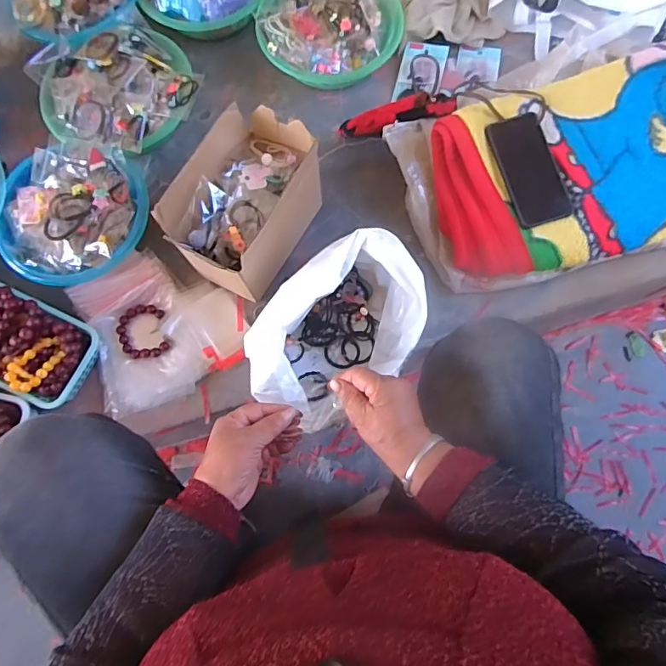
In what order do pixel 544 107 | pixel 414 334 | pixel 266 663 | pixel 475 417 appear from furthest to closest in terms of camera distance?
1. pixel 544 107
2. pixel 414 334
3. pixel 475 417
4. pixel 266 663

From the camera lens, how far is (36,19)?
0.799m

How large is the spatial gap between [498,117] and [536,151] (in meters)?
0.075

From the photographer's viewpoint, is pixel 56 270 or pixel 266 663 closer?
pixel 266 663

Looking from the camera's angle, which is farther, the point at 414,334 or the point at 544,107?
the point at 544,107

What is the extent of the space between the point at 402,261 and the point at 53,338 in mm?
501

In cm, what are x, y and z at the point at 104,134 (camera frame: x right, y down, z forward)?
(-35.5, -30.8, 74.6)

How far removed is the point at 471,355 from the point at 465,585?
25.8 centimetres

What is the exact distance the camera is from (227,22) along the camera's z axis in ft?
2.691

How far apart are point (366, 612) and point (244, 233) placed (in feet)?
1.617

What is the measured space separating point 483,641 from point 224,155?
1.979 feet

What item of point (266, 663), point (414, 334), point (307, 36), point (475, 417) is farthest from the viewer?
point (307, 36)

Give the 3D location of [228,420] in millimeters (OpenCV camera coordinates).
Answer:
(-106, 89, 485)

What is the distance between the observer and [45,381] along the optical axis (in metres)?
0.669

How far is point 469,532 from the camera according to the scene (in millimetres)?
408

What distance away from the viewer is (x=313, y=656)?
0.263m

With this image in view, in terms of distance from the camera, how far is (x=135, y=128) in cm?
74.1

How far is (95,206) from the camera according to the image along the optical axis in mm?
698

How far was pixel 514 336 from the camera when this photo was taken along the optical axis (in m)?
0.506

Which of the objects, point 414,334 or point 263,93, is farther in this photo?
point 263,93

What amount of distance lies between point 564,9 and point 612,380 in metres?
0.664

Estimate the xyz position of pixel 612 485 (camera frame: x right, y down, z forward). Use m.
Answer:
(0.498, 0.272, 0.846)

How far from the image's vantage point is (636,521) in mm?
840
